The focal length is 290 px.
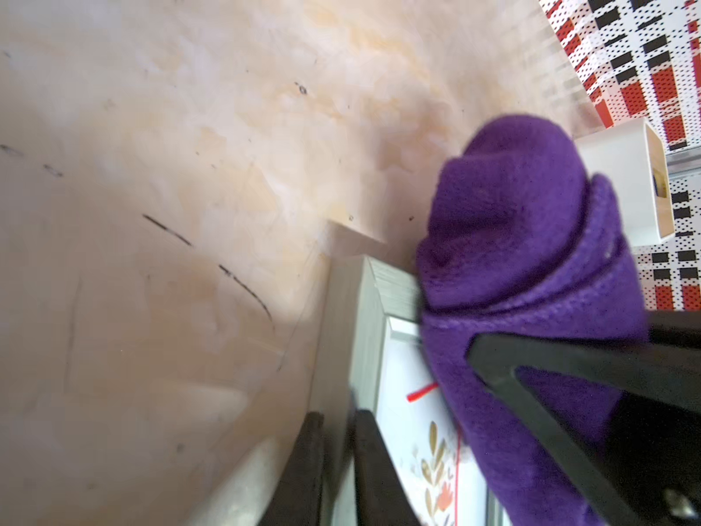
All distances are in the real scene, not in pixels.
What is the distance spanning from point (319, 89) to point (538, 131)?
0.269 feet

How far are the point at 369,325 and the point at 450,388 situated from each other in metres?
0.044

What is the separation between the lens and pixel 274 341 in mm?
97

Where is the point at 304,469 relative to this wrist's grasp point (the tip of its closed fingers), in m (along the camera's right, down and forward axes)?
(-0.005, -0.004, -0.027)

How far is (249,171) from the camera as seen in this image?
0.095 m

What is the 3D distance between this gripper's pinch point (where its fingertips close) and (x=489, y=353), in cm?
5.8

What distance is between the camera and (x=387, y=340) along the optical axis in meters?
0.116

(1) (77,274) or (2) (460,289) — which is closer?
(1) (77,274)

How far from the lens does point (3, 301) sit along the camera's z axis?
58mm

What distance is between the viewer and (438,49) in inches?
7.04

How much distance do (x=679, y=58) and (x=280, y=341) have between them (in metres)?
0.682

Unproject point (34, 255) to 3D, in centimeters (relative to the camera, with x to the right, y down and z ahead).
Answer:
(-7.1, -0.2, 6.2)

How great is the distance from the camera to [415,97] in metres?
0.159

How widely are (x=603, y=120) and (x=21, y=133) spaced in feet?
2.481

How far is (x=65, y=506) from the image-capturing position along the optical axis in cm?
6.2

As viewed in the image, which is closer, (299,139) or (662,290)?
(299,139)

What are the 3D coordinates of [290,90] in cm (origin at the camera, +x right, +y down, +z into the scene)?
(-2.3, -6.1, 10.9)

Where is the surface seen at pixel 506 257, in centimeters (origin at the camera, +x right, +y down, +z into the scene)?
(4.9, -0.2, 9.7)

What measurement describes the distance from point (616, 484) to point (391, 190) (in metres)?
0.122

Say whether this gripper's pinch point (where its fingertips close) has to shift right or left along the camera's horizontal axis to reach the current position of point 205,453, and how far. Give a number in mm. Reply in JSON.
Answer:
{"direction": "left", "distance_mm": 35}

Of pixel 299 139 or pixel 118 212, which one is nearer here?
pixel 118 212

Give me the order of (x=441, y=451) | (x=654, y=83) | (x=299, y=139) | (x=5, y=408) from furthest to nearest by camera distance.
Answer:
(x=654, y=83)
(x=441, y=451)
(x=299, y=139)
(x=5, y=408)

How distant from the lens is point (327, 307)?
110 mm

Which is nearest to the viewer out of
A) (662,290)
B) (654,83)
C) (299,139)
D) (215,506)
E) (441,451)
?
(215,506)

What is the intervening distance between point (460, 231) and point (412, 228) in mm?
35

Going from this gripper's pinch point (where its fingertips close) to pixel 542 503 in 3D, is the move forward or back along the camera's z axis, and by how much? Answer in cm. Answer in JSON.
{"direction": "forward", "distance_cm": 2.0}

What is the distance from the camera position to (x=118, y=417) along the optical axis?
69mm
